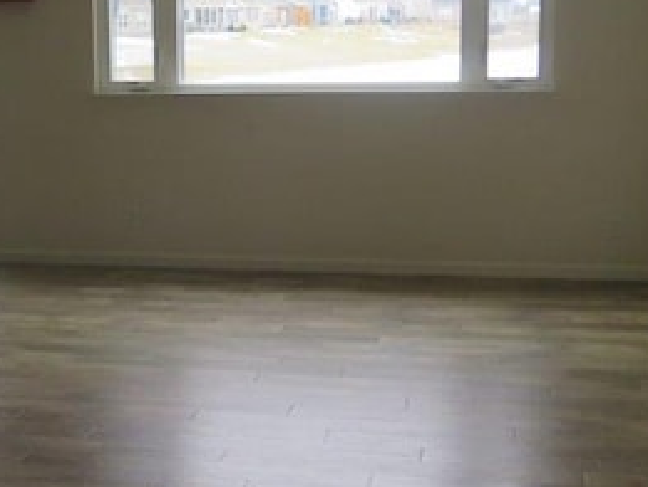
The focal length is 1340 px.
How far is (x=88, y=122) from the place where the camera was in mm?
8043

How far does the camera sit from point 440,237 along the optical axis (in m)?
7.83

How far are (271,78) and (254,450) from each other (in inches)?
153

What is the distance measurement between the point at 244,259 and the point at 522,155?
170 cm

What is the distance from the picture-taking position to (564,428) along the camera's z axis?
480 cm

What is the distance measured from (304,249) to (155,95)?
1282 mm

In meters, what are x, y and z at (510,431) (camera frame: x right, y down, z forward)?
(0.64, 0.65, 4.76)

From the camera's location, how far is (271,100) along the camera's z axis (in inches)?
311

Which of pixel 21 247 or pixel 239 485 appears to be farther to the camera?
pixel 21 247

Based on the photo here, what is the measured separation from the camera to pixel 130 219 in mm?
8109

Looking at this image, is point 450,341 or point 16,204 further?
point 16,204

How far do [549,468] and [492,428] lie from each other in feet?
1.49

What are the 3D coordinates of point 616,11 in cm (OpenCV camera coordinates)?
(156, -124, 751)

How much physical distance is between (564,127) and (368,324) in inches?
74.8

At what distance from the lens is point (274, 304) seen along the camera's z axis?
6.96m

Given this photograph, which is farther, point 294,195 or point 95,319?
point 294,195

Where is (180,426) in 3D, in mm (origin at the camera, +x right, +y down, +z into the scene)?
(-513, 653, 4752)

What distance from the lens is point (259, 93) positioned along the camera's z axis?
7.90 metres

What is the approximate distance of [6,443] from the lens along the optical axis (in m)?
4.50

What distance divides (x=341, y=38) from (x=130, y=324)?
2.39 metres

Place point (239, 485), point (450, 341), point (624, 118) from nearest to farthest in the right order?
1. point (239, 485)
2. point (450, 341)
3. point (624, 118)

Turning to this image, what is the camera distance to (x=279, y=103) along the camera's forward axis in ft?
25.9

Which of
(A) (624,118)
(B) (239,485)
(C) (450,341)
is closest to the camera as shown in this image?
(B) (239,485)
